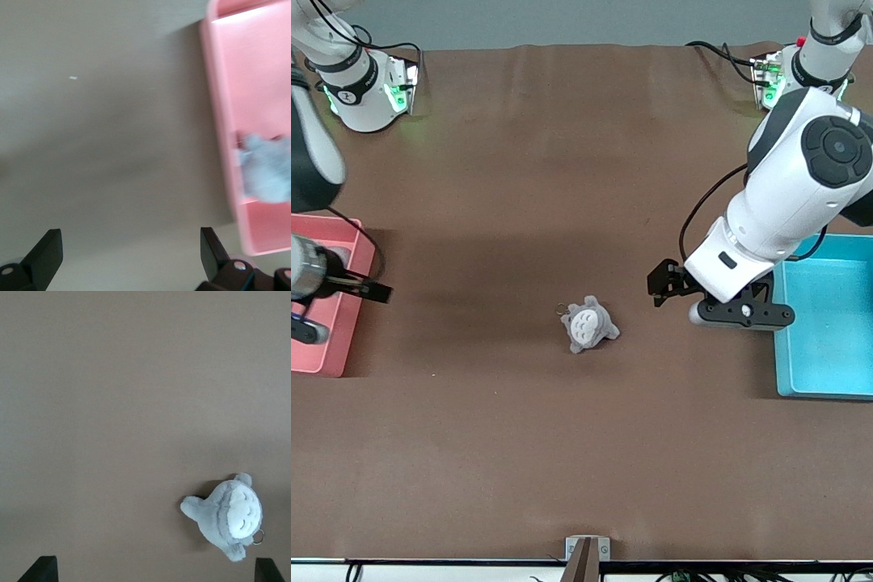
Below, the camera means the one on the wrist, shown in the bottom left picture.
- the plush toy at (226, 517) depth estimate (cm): 40.8
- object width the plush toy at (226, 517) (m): 0.084
